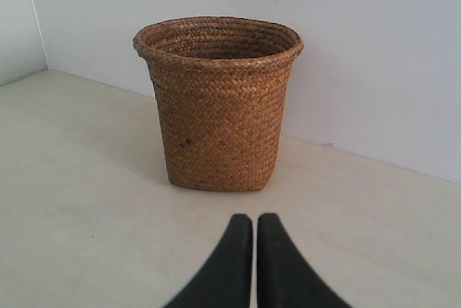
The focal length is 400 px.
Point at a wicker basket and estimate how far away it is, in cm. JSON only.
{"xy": [221, 69], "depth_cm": 52.8}
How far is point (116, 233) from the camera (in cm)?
58.0
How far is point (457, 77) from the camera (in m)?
0.620
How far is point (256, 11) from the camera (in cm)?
73.3
